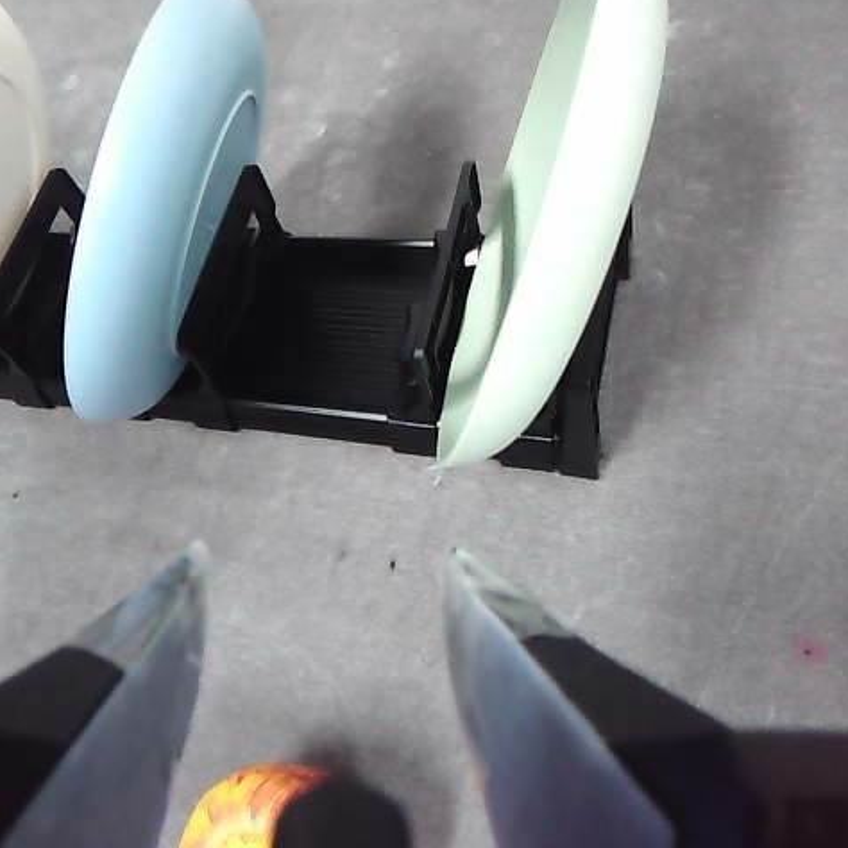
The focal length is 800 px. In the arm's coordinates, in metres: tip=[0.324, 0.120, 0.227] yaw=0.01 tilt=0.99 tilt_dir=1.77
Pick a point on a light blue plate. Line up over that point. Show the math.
Light blue plate: at (179, 140)
Where the gripper would land: (476, 792)
Error right in the picture ~ -0.064 m
Error up in the picture ~ 0.182 m
Picture right, in the arm's axes = (cos(yaw), sin(yaw)) = (cos(0.01), sin(0.01)) = (1.000, 0.010)
Picture up, in the arm's axes = (-sin(yaw), cos(yaw)) = (-0.010, 1.000)
Move = error right * picture right + error up * picture up = -0.064 * (1.000, 0.010) + 0.182 * (-0.010, 1.000) = (-0.066, 0.181) m
Goal = tip + move = (0.324, 0.120) + (-0.066, 0.181) = (0.258, 0.301) m
Distance to move = sqrt((-0.066)**2 + 0.181**2) = 0.193 m
Lined up to begin with (within 0.02 m)? 0.193 >= 0.02, so no
